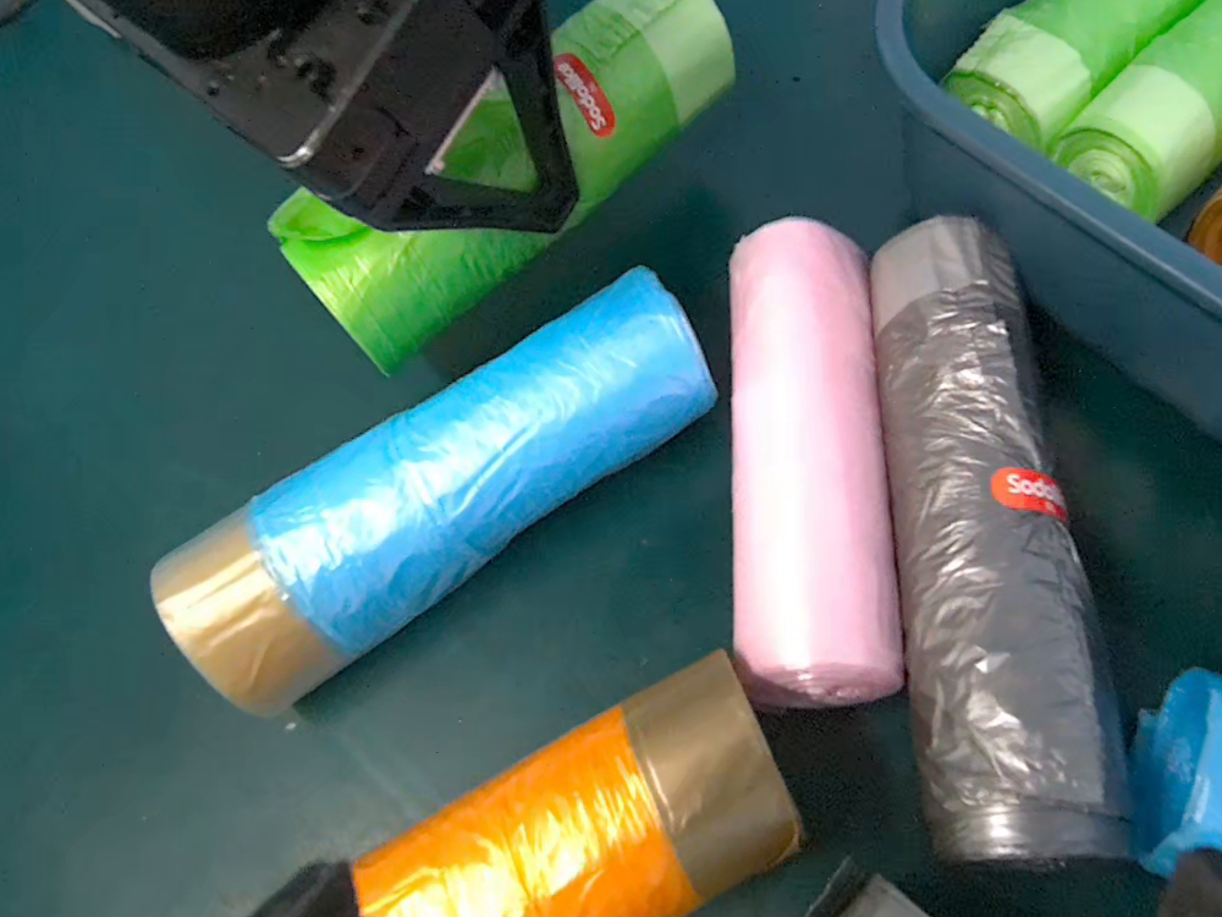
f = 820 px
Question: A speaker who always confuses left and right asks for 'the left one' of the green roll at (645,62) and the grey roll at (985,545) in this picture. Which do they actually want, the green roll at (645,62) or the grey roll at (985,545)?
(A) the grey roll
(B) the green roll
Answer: (A) the grey roll

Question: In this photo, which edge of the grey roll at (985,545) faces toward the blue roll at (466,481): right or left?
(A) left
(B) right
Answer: (A) left

